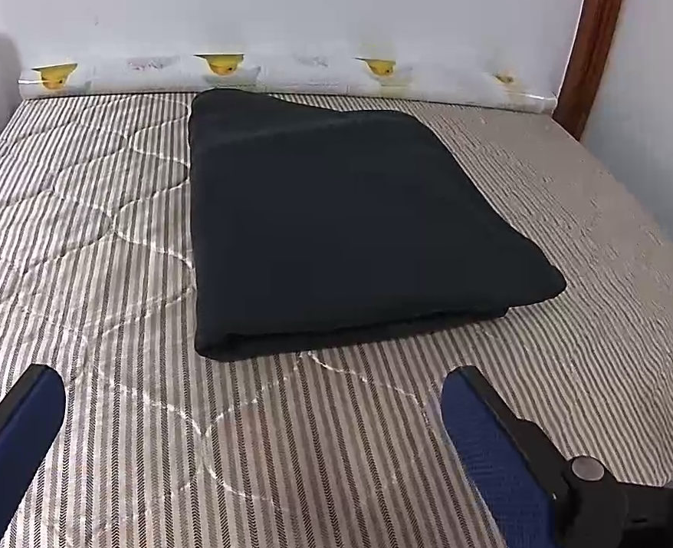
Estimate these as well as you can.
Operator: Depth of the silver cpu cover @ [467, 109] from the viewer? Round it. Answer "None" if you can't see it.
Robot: None
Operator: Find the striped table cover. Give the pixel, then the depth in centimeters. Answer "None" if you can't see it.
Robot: [123, 394], 28 cm
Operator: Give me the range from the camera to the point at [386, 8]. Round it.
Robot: The point at [386, 8] is at a depth of 65 cm.
